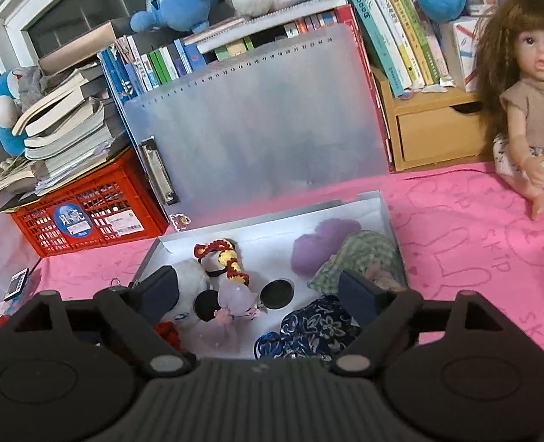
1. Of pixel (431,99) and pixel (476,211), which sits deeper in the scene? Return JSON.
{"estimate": "pixel (431,99)"}
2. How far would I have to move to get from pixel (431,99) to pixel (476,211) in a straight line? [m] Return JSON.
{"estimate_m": 0.165}
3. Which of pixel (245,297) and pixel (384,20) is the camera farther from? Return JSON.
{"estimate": "pixel (384,20)"}
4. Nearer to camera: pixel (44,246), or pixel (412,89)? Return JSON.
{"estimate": "pixel (412,89)"}
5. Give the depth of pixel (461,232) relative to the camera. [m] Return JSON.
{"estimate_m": 0.296}
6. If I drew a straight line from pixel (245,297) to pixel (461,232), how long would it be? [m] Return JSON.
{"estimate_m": 0.230}
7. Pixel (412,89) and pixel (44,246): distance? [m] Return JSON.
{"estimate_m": 0.774}
